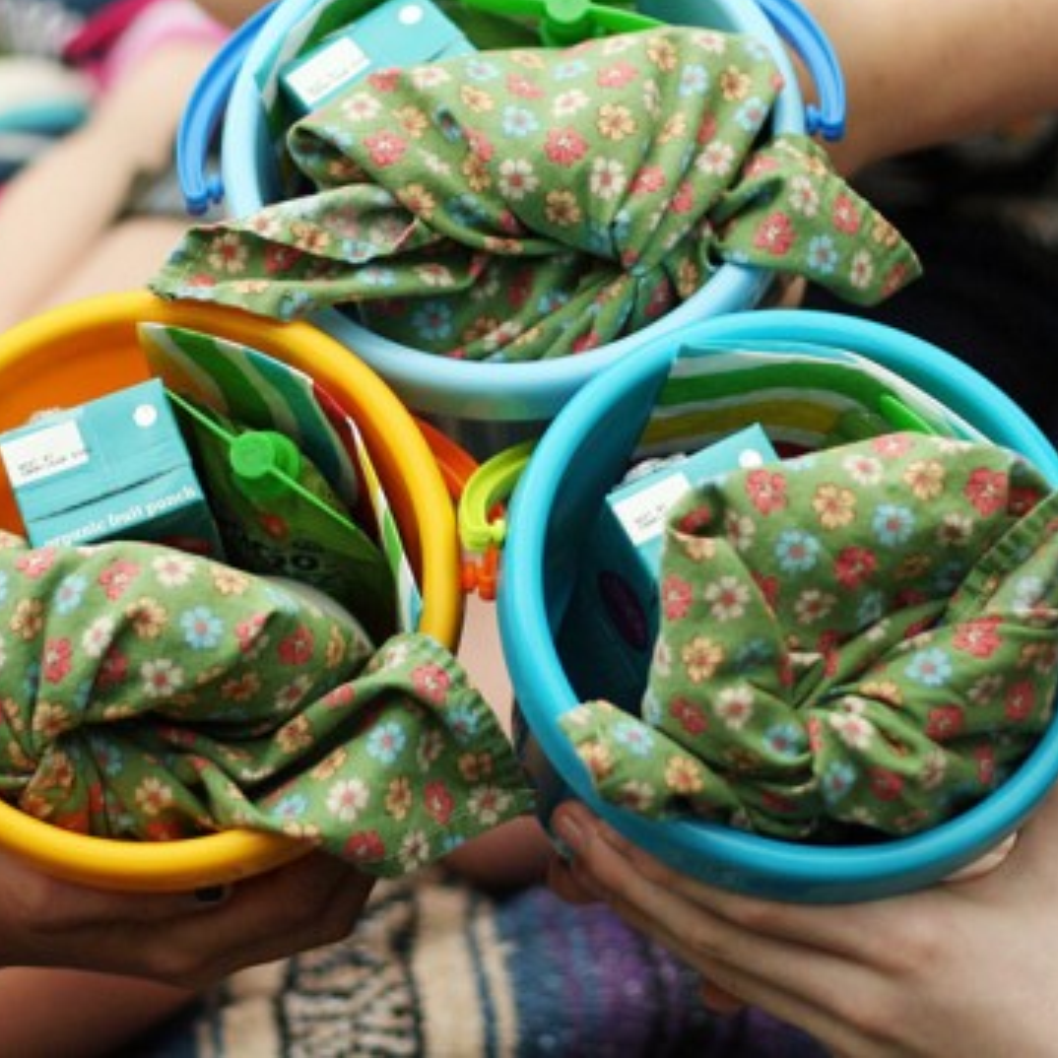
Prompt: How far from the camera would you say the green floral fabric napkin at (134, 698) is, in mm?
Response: Its depth is about 773 mm.

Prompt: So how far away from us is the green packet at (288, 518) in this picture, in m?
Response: About 0.832 m.

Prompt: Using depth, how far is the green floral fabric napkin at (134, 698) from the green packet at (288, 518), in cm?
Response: The distance is about 8.2 cm.

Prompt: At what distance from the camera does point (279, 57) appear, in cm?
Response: 87.2 cm from the camera.

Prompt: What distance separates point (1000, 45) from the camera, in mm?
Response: Roughly 975 mm from the viewpoint.

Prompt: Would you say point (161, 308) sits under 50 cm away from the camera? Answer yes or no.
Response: No.

